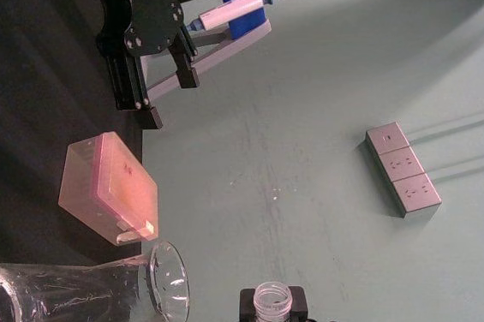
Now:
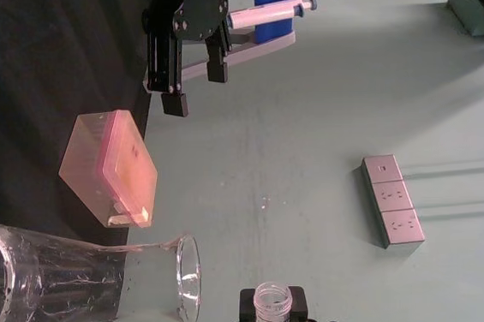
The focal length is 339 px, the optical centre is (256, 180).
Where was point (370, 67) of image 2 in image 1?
[359, 38]
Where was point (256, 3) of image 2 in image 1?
[224, 0]
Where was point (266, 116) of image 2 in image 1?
[263, 108]
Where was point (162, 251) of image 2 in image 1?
[138, 263]
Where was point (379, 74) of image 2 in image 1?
[369, 43]
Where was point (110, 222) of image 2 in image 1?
[119, 240]
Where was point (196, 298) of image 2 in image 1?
[186, 300]
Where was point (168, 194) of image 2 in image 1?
[181, 202]
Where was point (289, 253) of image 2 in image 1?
[307, 238]
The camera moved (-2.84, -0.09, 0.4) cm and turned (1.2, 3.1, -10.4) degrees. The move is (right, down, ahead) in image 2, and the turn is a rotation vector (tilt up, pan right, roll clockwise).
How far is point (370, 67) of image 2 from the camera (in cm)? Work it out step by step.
In image 1: (359, 38)
Lens distortion: small
Corrected for the turn = (359, 38) rotated by (-1.2, -3.1, 10.4) degrees = (361, 67)
Parallax in x = 361 - 370 = -9 px, too small to triangulate
Depth ≈ 115.4 cm
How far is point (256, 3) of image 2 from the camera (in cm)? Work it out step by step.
In image 1: (224, 0)
Lens distortion: small
Corrected for the turn = (224, 0) rotated by (-1.2, -3.1, 10.4) degrees = (238, 4)
Parallax in x = 238 - 256 = -18 px
Pixels from centre = 238 - 256 = -18 px
Depth = (focal length · move right - pixels from centre · move ahead) / parallax = (339 · (-2.84) - (-18) · 0.4) / (-18) = (-962.76 - (-7.2)) / (-18) = -955.56 / (-18) = 53.1 cm
